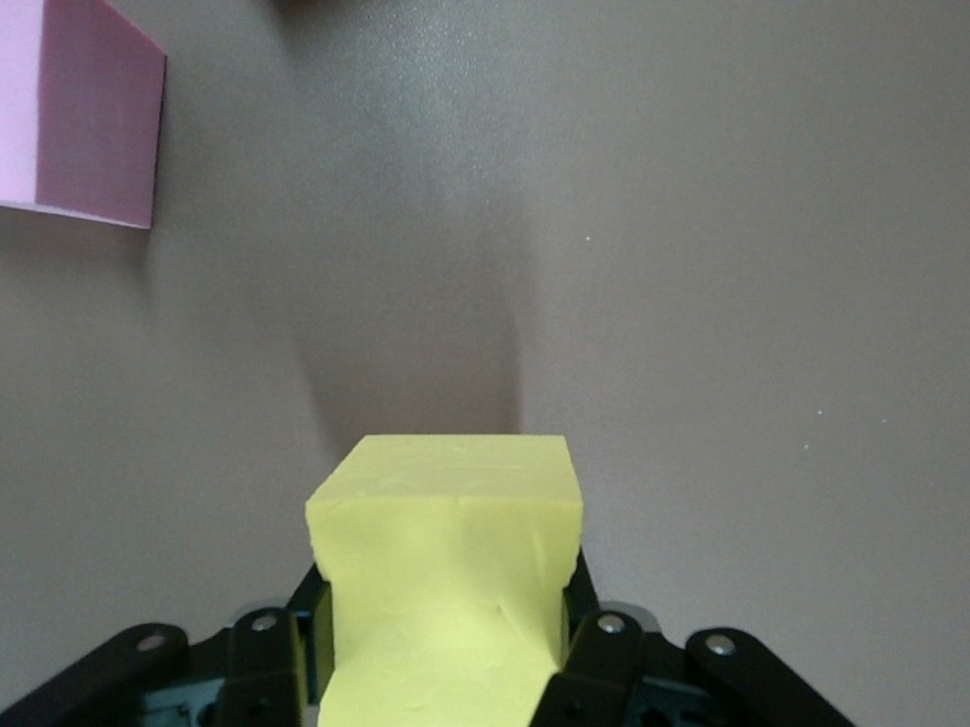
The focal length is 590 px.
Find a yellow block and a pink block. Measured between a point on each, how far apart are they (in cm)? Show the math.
Yellow block: at (446, 536), depth ≈ 13.0 cm
Pink block: at (82, 74), depth ≈ 16.0 cm
Gap across the image ≈ 15.6 cm
Depth gap = 16.0 - 13.0 = 3.0 cm
Total distance = √(gap across the image² + depth gap²) = √(15.6² + 3.0²) = 15.9 cm
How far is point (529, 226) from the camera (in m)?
0.219
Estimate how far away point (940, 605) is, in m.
0.255
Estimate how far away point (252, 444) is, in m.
0.223
